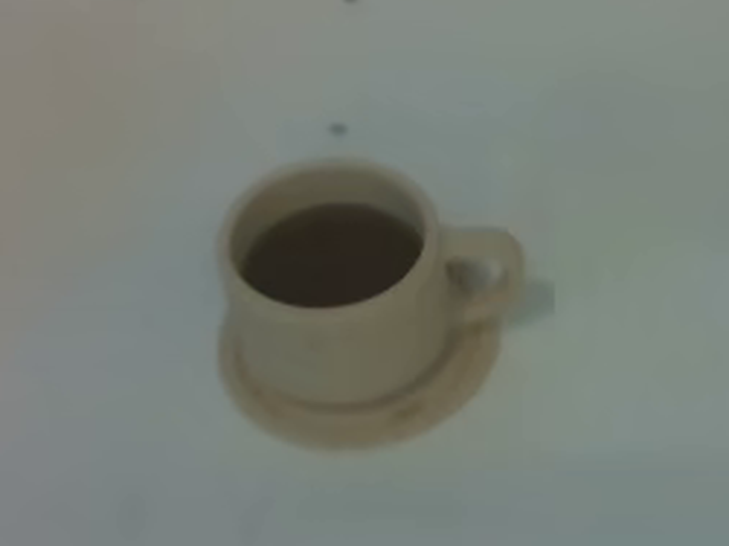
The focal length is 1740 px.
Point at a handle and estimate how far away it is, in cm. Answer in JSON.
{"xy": [469, 248], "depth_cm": 46.0}
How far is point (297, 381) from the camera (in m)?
0.450
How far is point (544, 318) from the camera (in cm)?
48.4
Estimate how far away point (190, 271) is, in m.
0.501
